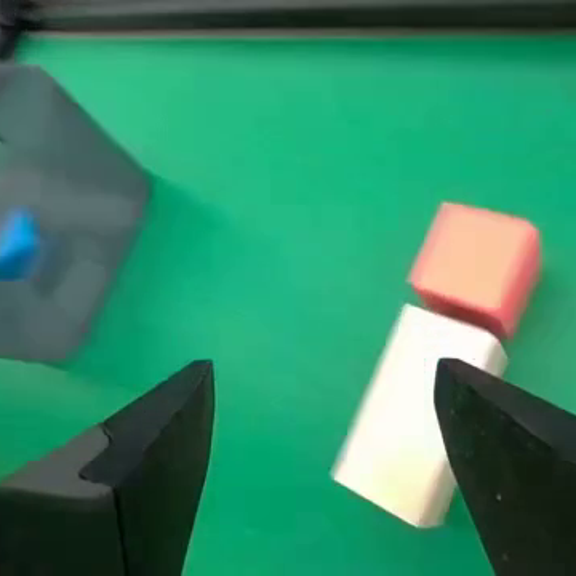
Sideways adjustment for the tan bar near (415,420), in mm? 33 millimeters to the right, more or less.
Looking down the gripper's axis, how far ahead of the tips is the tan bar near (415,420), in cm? 3.5 centimeters or so.
